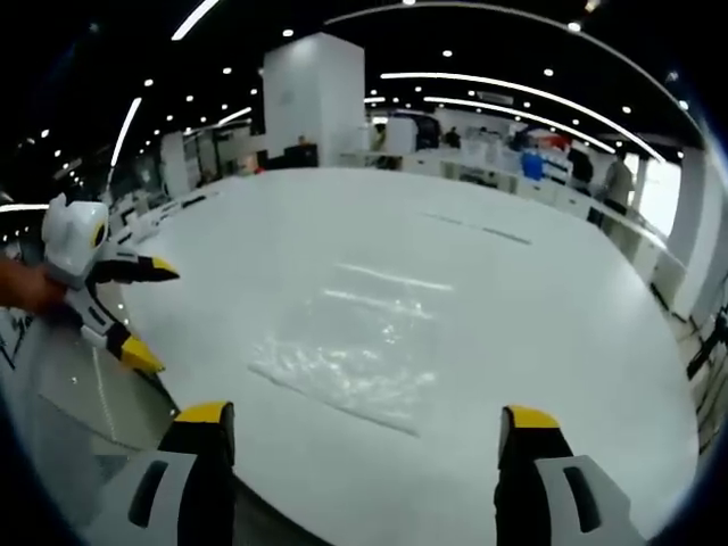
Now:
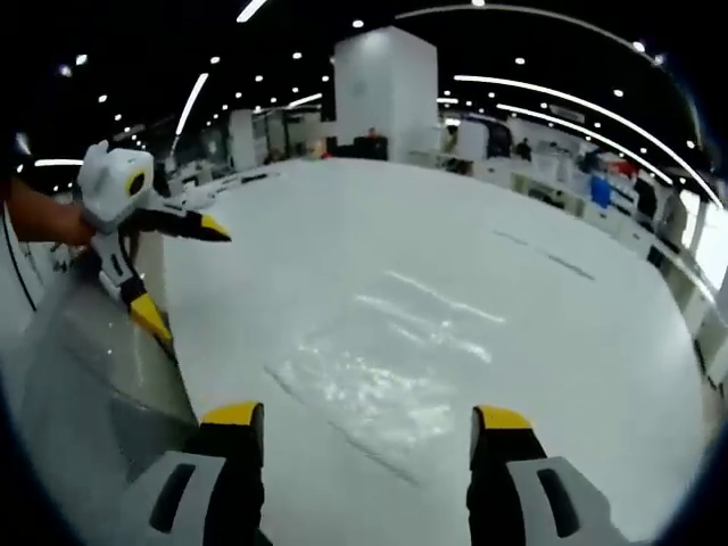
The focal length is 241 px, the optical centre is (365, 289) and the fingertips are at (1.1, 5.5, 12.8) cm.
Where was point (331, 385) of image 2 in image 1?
[311, 369]
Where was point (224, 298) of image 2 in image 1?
[190, 315]
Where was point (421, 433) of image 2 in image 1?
[405, 394]
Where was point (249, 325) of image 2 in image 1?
[221, 333]
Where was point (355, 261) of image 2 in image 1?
[307, 261]
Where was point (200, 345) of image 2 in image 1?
[178, 361]
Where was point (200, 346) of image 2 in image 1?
[178, 362]
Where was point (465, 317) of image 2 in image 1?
[420, 293]
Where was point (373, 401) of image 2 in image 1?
[354, 375]
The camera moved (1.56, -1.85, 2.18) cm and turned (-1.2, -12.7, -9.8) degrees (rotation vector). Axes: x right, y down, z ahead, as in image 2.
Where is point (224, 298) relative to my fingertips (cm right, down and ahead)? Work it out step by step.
In image 1: (190, 315)
Lens distortion: too large to triangulate
Depth by eye ≈ 28.3 cm
Right of the camera ≈ -18.8 cm
Down from the camera ≈ 1.2 cm
From the fingertips = (right, down, depth) − fingertips = (-18.8, 1.2, 28.3) − (1.1, 5.5, 12.8) = (-19.9, -4.3, 15.5) cm
Is that point where the fingertips would close? no
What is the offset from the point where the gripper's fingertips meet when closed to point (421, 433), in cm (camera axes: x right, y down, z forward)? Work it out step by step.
In image 1: (405, 394)
Lens distortion: too large to triangulate
Depth by eye ≈ 15.5 cm
Right of the camera ≈ 4.2 cm
Down from the camera ≈ 10.9 cm
From the fingertips = (right, down, depth) − fingertips = (4.2, 10.9, 15.5) − (1.1, 5.5, 12.8) = (3.1, 5.4, 2.7) cm
Is that point where the fingertips would close? no
